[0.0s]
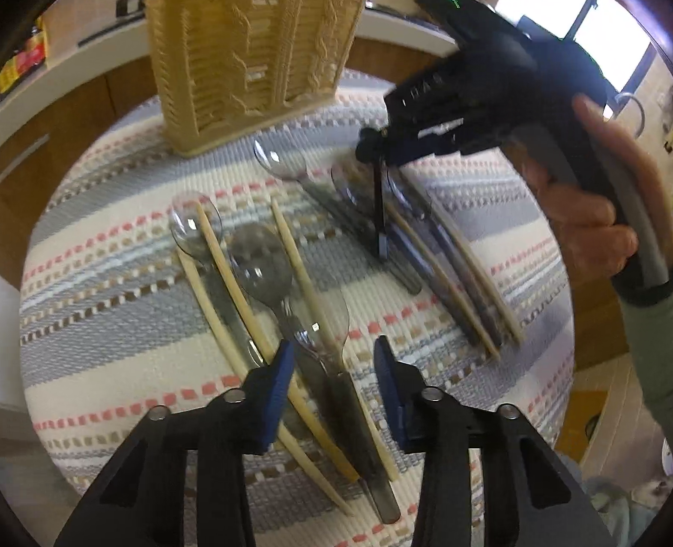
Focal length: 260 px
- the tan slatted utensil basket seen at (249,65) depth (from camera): 14.8 cm
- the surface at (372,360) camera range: 15.3 cm
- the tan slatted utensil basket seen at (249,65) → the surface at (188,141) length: 7.9 cm
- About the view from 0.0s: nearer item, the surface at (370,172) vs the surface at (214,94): the surface at (214,94)
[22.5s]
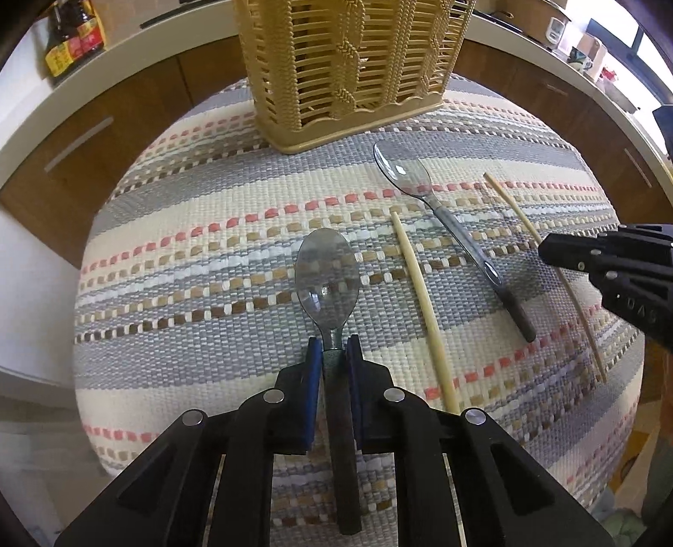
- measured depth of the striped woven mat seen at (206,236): 15.6 cm
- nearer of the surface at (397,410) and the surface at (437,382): the surface at (397,410)
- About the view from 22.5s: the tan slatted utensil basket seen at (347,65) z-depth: 13.4 cm
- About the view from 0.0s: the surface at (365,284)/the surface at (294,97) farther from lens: the surface at (294,97)
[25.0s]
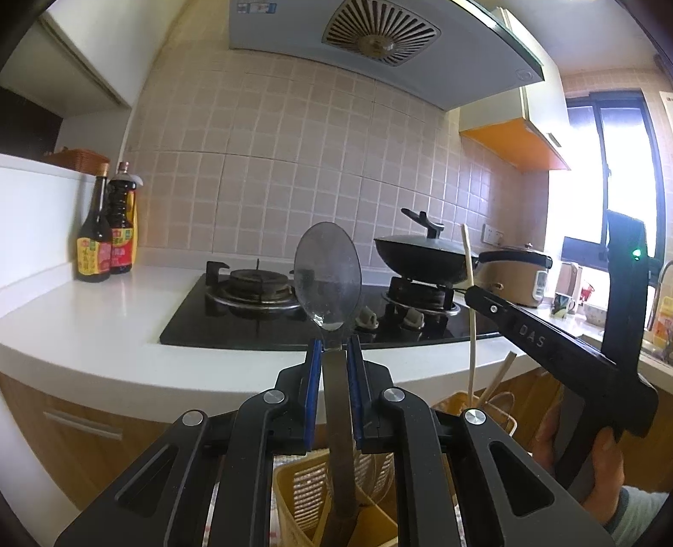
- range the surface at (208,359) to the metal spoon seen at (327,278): 21.1 cm
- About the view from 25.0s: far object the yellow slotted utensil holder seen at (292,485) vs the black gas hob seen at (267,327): the black gas hob
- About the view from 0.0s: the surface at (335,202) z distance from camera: 19.5 cm
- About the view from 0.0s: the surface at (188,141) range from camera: 17.3 cm
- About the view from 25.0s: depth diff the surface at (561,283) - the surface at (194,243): 25.3 cm
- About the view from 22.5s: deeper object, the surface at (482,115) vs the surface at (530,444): the surface at (482,115)
